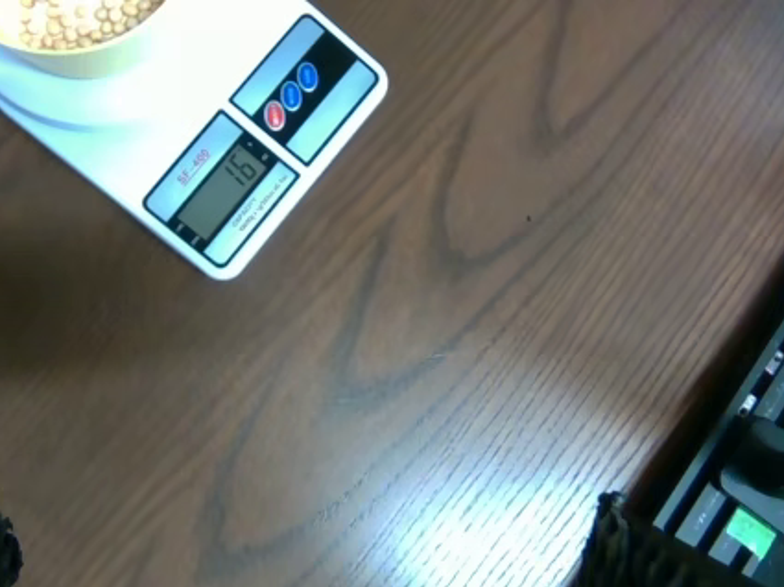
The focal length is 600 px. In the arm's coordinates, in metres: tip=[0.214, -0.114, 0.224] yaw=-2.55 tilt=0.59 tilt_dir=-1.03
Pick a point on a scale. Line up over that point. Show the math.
Scale: at (214, 122)
Where the gripper would land: (286, 451)
Offset right in the picture ≈ -0.040 m
Offset up in the picture ≈ 0.175 m
Picture right, in the arm's axes = (cos(yaw), sin(yaw)) = (cos(-2.55), sin(-2.55)) = (-0.830, -0.558)
Picture up, in the arm's axes = (-sin(yaw), cos(yaw)) = (0.558, -0.830)
Move = offset right * picture right + offset up * picture up = -0.040 * (-0.830, -0.558) + 0.175 * (0.558, -0.830) = (0.131, -0.123) m
New position = tip + move = (0.214, -0.114) + (0.131, -0.123) = (0.345, -0.237) m
Distance to move = sqrt(0.131^2 + (-0.123)^2) = 0.180 m
Already lined up (within 0.02 m)? 0.180 >= 0.02, so no
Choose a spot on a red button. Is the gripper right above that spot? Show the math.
Red button: at (275, 113)
Where the gripper would land: (286, 451)
Offset right in the picture ≈ -0.008 m
Offset up in the picture ≈ 0.182 m
Picture right, in the arm's axes = (cos(yaw), sin(yaw)) = (cos(-2.55), sin(-2.55)) = (-0.830, -0.558)
Picture up, in the arm's axes = (-sin(yaw), cos(yaw)) = (0.558, -0.830)
Move = offset right * picture right + offset up * picture up = -0.008 * (-0.830, -0.558) + 0.182 * (0.558, -0.830) = (0.108, -0.147) m
New position = tip + move = (0.214, -0.114) + (0.108, -0.147) = (0.322, -0.261) m
Distance to move = sqrt(0.108^2 + (-0.147)^2) = 0.182 m
Lined up (within 0.02 m)? 0.182 >= 0.02, so no
